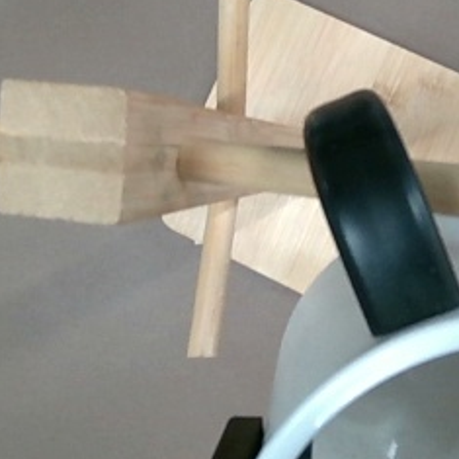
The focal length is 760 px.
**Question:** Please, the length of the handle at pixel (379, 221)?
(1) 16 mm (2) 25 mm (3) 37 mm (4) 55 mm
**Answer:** 3

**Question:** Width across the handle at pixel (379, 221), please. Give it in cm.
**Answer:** 1.5 cm

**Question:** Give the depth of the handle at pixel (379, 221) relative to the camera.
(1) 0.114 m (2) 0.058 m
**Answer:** 1

